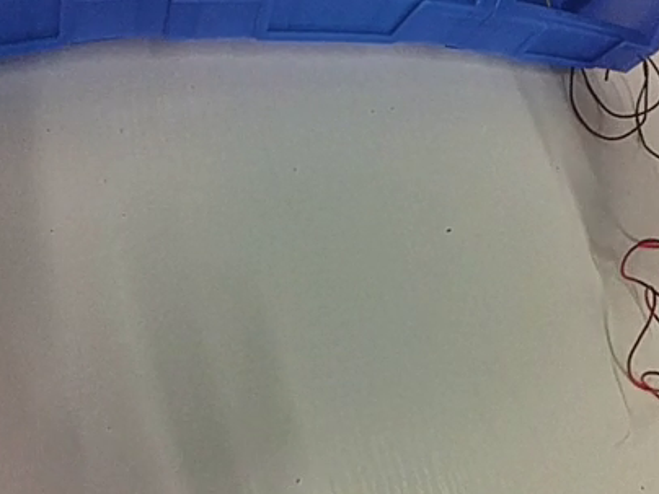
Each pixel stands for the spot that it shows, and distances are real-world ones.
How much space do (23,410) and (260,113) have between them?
0.161m

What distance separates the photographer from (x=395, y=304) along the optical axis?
242 mm

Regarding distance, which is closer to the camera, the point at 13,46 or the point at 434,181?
the point at 13,46

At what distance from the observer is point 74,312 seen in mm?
194

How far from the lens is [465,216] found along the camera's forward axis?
0.273 m

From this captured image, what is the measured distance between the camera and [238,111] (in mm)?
247

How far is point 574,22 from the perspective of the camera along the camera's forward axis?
0.280 metres

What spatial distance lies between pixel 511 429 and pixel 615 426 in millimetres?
76

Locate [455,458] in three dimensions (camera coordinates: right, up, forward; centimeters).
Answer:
(5.4, -9.2, 22.6)

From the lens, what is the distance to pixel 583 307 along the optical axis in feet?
0.928

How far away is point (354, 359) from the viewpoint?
0.743 feet

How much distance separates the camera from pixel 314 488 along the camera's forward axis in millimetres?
202

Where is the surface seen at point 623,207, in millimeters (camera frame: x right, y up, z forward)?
(189, 28, 325)

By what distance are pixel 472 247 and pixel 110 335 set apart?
0.171 metres

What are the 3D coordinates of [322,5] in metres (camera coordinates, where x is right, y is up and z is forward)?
(-0.005, 0.105, 0.228)

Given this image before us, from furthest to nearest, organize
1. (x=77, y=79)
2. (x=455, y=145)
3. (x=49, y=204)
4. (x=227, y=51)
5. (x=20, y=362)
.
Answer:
1. (x=455, y=145)
2. (x=227, y=51)
3. (x=77, y=79)
4. (x=49, y=204)
5. (x=20, y=362)

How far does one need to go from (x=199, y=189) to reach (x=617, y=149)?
0.279m

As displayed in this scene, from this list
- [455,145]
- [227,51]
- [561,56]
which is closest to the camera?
[227,51]

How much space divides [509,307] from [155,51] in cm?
21.1

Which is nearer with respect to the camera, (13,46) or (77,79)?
(13,46)

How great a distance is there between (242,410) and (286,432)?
0.019 metres

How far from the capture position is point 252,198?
9.25 inches
